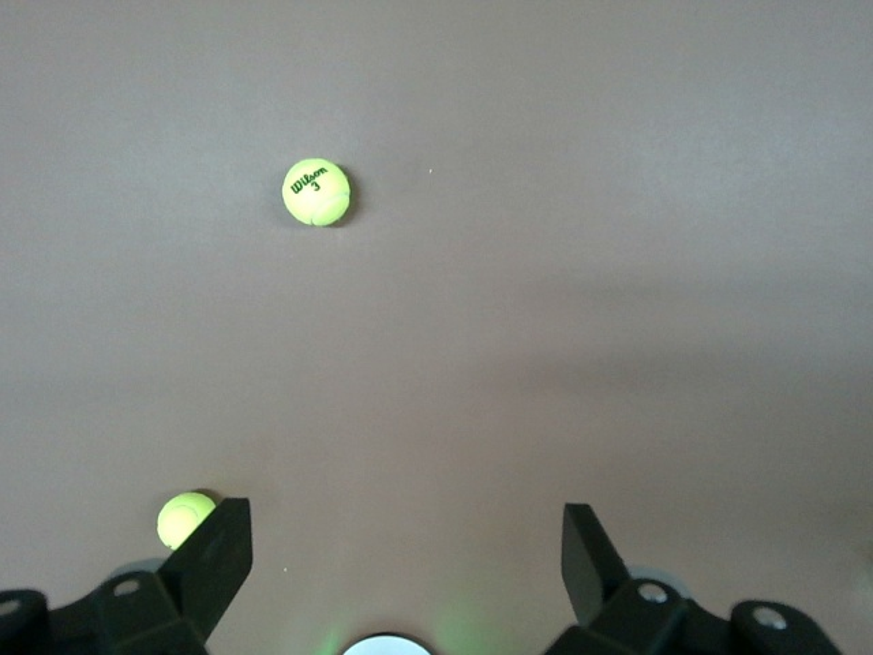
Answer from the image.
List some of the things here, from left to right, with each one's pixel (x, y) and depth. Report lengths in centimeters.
- yellow tennis ball: [182, 515], 61.5 cm
- yellow tennis ball: [315, 191], 52.8 cm

